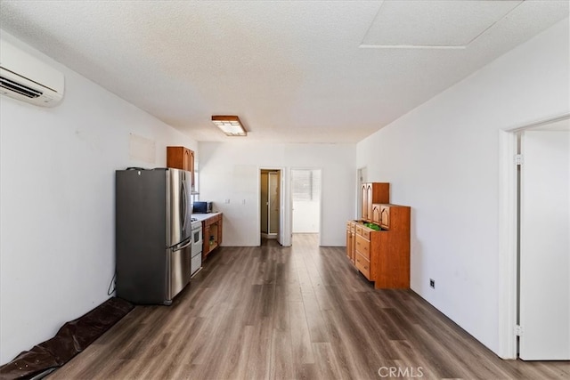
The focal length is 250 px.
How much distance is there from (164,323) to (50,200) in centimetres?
162

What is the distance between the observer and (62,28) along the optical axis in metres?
1.78

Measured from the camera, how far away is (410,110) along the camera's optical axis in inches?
143

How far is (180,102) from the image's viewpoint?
336 cm

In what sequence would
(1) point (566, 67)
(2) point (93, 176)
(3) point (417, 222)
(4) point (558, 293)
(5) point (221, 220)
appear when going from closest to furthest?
(1) point (566, 67), (4) point (558, 293), (2) point (93, 176), (3) point (417, 222), (5) point (221, 220)

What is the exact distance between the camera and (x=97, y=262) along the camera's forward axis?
2.81 meters

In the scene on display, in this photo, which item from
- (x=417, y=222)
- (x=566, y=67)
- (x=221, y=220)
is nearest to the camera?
(x=566, y=67)

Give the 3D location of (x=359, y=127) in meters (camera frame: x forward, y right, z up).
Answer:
(4.64, 1.37, 1.15)

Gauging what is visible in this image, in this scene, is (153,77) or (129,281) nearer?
(153,77)

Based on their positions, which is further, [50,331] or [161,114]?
[161,114]

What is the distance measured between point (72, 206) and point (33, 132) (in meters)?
0.75

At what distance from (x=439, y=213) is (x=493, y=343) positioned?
4.37 feet

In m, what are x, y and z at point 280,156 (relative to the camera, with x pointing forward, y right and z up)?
(6.28, -0.10, 0.84)

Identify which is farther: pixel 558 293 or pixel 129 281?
pixel 129 281

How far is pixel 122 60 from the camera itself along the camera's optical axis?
2227 millimetres

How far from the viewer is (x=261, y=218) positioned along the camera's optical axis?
7.39m

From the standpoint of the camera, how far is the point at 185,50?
6.71 feet

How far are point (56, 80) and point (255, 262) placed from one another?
3902mm

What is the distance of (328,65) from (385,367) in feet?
8.62

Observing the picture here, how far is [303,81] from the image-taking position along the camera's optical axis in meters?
2.63

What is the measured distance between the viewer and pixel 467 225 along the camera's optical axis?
2.55m

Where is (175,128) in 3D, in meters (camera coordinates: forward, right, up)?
(4.82, -2.10, 1.17)

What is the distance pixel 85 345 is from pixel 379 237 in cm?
357
